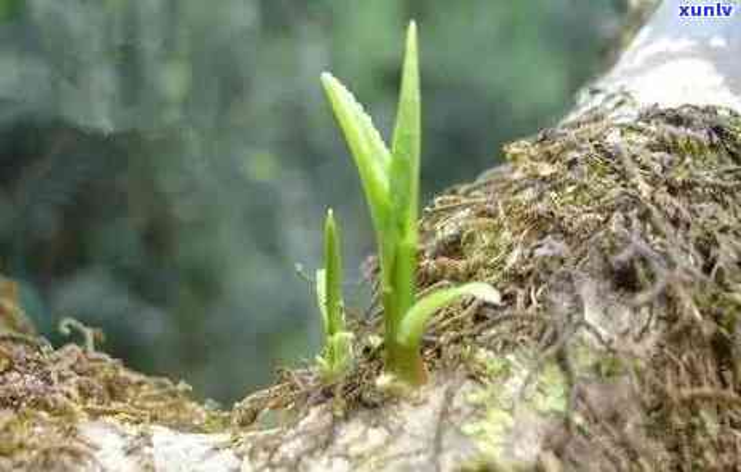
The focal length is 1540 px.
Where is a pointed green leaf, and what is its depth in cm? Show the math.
Location: (362, 148)
Opposite edges: (327, 72), (381, 232)
Size in the image = sqrt((381 - 327)^2 + (232 - 72)^2) = 169 px
Physical size ≈ 2.8 cm
Distance = focal length * physical size / size in the image = 1540 * 2.8 / 169 = 25.5 cm
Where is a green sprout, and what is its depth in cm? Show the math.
Location: (396, 215)
Opposite edges: (412, 23), (421, 381)
Size in the image = sqrt((421 - 412)^2 + (381 - 23)^2) = 358 px
Physical size ≈ 5.9 cm
Distance = focal length * physical size / size in the image = 1540 * 5.9 / 358 = 25.4 cm
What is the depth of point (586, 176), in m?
0.30
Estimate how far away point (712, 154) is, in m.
0.32
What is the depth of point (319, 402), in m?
0.26
